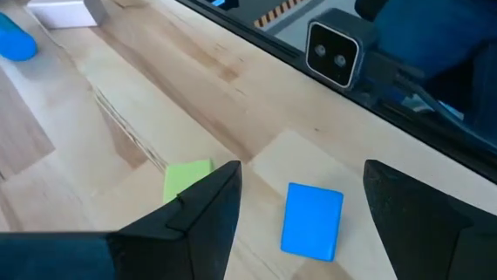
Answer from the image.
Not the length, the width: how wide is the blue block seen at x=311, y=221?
0.029 meters, roughly.
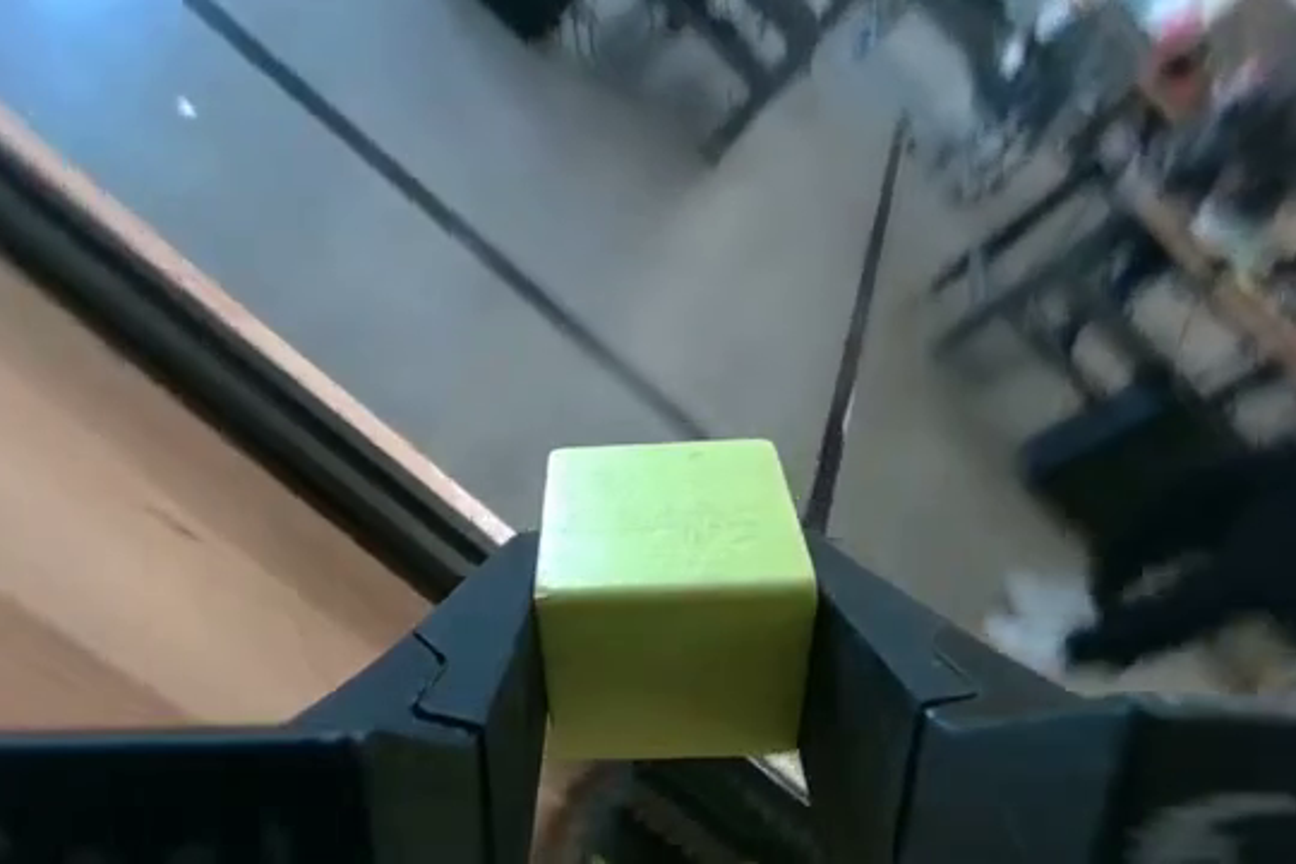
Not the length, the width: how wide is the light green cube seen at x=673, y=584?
0.030 meters, roughly.
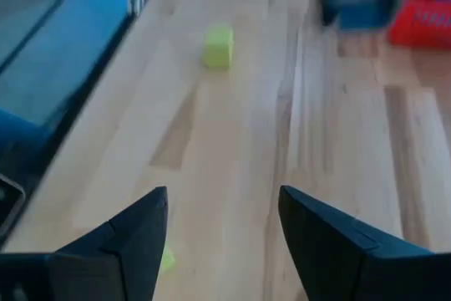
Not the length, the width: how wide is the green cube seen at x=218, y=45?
0.031 meters, roughly.
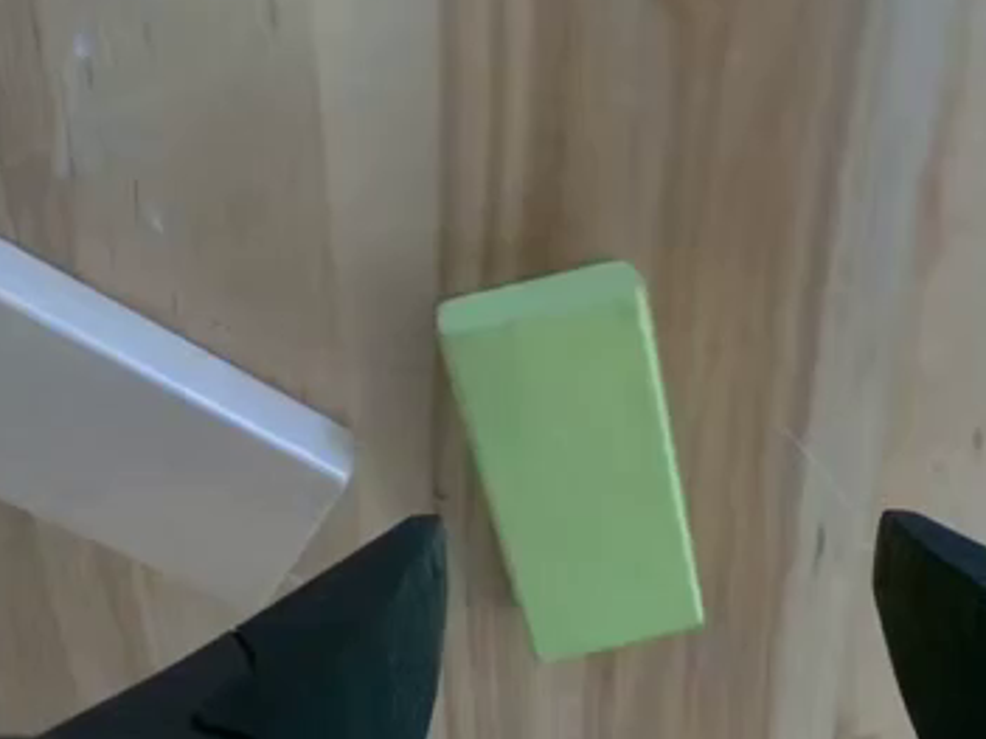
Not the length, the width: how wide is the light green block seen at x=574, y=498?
0.029 meters, roughly.
